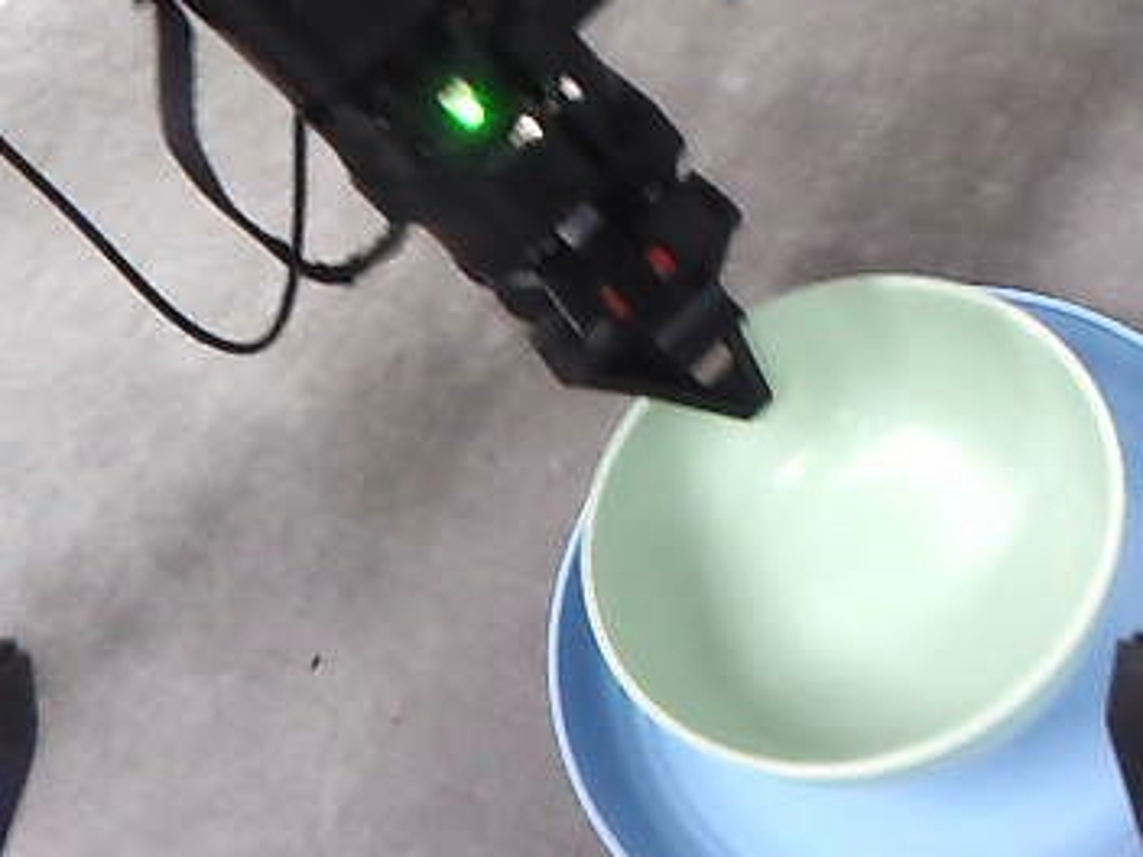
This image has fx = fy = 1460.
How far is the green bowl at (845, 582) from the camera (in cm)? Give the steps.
Actual size ~ 12.5 cm
Edges: (854, 280), (854, 774)
Size in pixels = 774 - 280 = 494 px
Depth = focal length * actual size / size in pixels = 1460 * 12.5 / 494 = 36.9 cm
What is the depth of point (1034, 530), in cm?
37.2
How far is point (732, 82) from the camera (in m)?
0.561
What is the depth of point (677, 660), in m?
0.382
